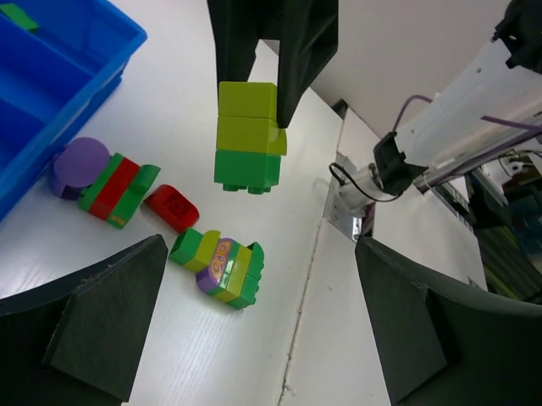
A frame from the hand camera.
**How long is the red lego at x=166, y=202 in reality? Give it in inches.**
2.3 in

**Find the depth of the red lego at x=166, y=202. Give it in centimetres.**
38.2 cm

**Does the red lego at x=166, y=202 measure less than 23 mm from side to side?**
no

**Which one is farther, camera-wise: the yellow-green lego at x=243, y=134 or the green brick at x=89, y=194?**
the green brick

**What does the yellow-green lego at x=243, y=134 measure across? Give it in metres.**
0.018 m

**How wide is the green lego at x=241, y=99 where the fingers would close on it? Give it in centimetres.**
1.9 cm

